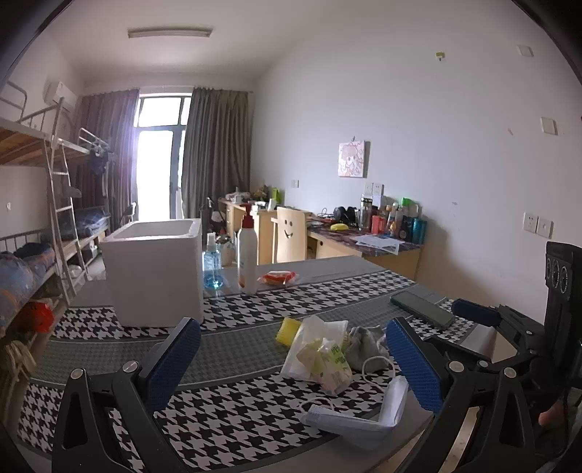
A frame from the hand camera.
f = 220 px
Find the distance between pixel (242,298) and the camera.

0.47 m

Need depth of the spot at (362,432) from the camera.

0.16 m

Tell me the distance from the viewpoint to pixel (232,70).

2.79 m

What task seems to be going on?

Clearing litter off a table

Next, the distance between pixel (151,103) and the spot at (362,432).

4.50 m

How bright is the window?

Very bright, overexposed

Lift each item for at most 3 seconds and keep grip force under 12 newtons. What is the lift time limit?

The lift time limit is 3 seconds.

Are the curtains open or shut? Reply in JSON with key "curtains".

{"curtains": "open"}

